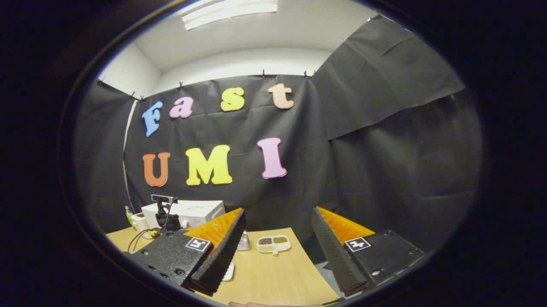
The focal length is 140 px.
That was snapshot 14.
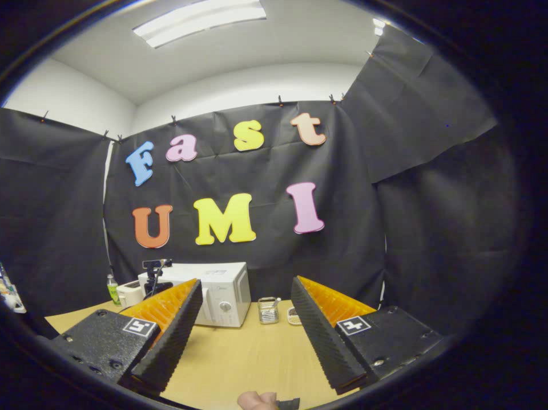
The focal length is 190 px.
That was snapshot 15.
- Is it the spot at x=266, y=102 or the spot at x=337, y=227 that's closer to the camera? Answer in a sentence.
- I'd say the spot at x=337, y=227.
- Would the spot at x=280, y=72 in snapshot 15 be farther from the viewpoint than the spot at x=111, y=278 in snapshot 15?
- yes
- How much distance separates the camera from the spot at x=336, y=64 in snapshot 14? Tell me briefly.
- Roughly 70.5 centimetres from the viewpoint.
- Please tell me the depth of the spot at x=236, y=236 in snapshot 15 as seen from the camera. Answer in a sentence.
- That's 98.1 centimetres.
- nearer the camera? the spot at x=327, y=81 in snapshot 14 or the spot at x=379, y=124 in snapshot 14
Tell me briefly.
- The spot at x=379, y=124 in snapshot 14, I think.
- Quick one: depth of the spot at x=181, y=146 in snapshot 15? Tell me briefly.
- 106.4 centimetres, roughly.
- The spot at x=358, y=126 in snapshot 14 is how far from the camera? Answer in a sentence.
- That's 66.1 centimetres.
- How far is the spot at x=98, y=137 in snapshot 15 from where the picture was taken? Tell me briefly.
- Maybe 85.7 centimetres.
